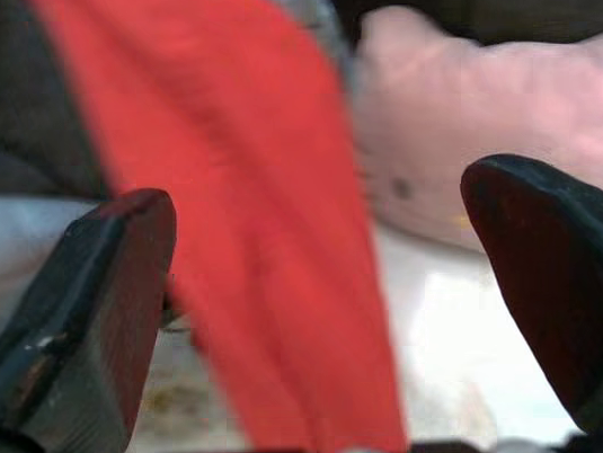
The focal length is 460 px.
From this vantage point, how far off is the spot at (546, 113)?
(A) 17.6 in (B) 33.5 in (C) 9.2 in
A
Measure how far the spot at (575, 130) and the spot at (546, 113) are from each other.
(A) 2.1 in (B) 1.2 in
B
In terms of distance to the camera, which is greater: the spot at (160, 285) or the spot at (484, 38)?
(A) the spot at (484, 38) (B) the spot at (160, 285)
A
Checking: how far is the spot at (488, 82) from my camera right now?
(A) 37.4 in (B) 18.6 in (C) 9.2 in
B
I'd like the distance from the camera to the spot at (491, 141).
(A) 29.6 in (B) 19.0 in
B
What is the Euclidean distance between the spot at (95, 363) and the spot at (160, 285)?
(A) 0.2 in (B) 1.2 in (C) 0.3 in (D) 0.7 in
B
Who's closer to the camera, the spot at (95, 363) or the spot at (575, 130)?
(A) the spot at (575, 130) (B) the spot at (95, 363)
B
Tell me how far it is between the spot at (488, 82) and the spot at (484, 38).
(A) 1.9 in (B) 0.6 in (C) 1.3 in (D) 0.9 in
A
